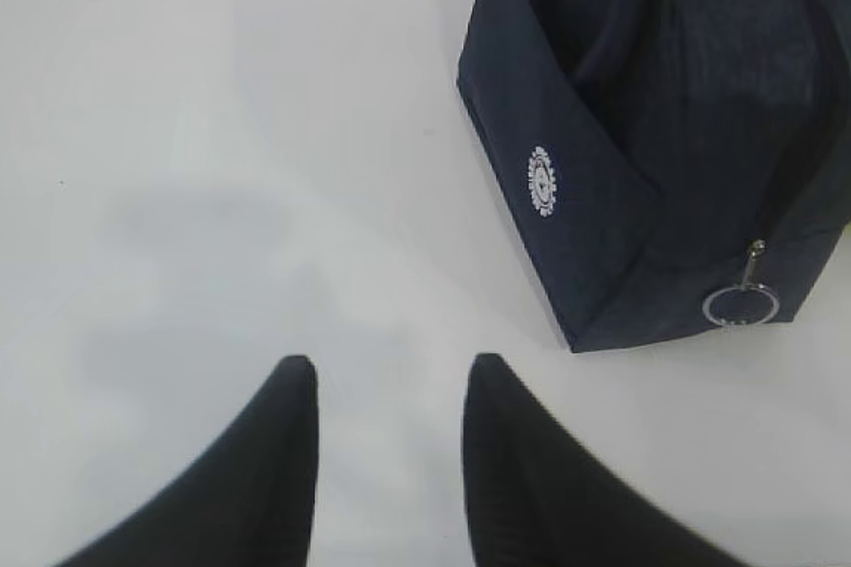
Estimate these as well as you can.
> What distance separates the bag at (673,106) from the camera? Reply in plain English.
Relative to the camera, the bag at (673,106) sits at a depth of 24.5 centimeters.
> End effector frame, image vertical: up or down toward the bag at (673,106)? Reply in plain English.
In the gripper's camera frame, the direction toward the bag at (673,106) is up.
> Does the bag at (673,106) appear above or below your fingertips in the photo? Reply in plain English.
The bag at (673,106) appears above the fingertips in the photo.
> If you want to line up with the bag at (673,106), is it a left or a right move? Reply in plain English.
To center on the bag at (673,106), the arm must translate right.
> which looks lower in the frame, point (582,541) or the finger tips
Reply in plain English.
In the frame, point (582,541) appears lower than the finger tips.
